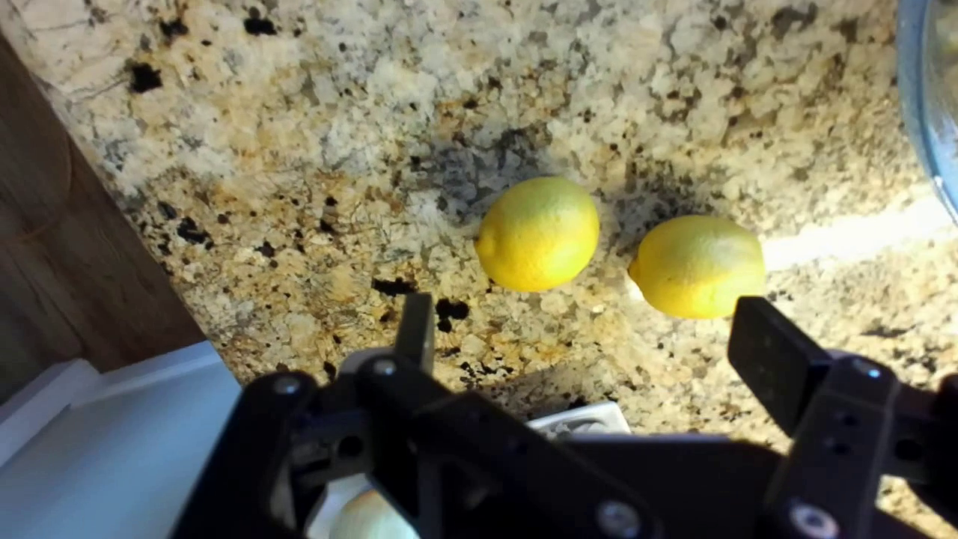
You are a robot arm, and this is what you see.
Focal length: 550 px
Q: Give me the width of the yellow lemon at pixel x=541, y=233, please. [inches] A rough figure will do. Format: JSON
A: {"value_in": 3}
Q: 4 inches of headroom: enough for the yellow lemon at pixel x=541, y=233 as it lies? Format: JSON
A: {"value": true}
